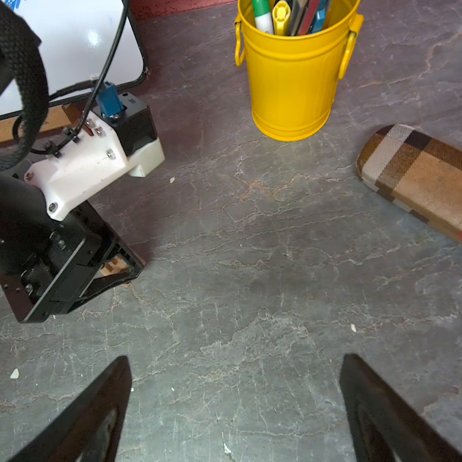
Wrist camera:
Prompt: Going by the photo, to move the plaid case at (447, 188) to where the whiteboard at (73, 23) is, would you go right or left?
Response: Left.

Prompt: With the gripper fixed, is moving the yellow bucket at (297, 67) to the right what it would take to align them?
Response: No.

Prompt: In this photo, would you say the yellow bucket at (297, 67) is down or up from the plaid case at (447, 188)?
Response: Up.

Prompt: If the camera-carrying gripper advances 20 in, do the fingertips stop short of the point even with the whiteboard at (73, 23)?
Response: No.

